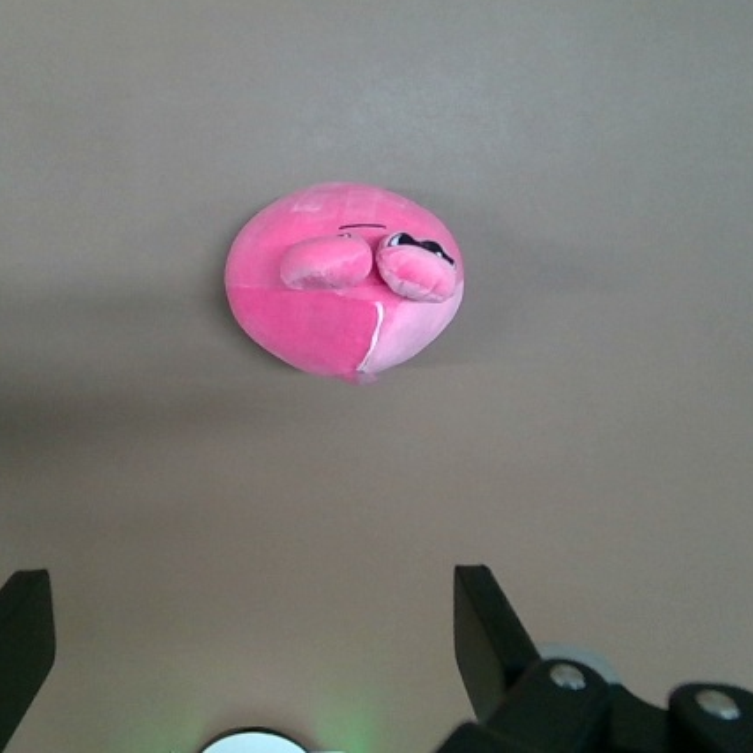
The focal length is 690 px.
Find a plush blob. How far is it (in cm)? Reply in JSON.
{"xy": [320, 304], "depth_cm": 48.3}
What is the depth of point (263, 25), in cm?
57.8
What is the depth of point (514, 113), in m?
0.591
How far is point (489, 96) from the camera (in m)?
0.589
